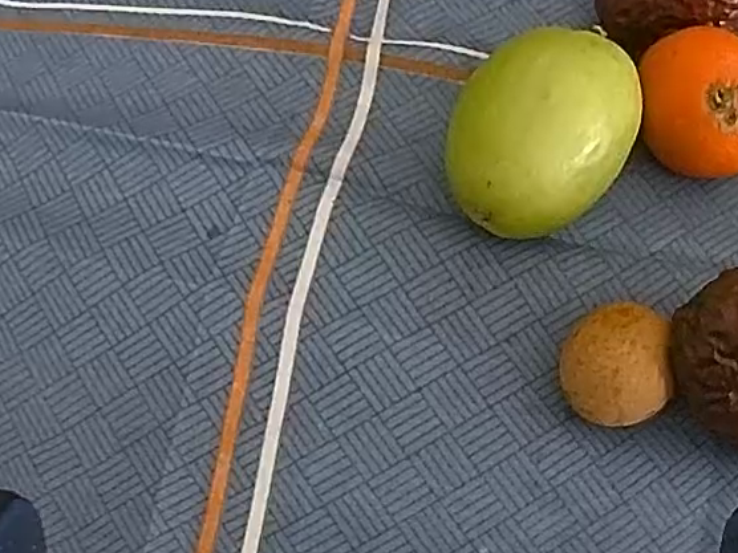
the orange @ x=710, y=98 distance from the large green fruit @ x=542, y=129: 4.2 cm
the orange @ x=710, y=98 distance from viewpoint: 16.9 cm
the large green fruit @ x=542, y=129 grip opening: 3.7 cm
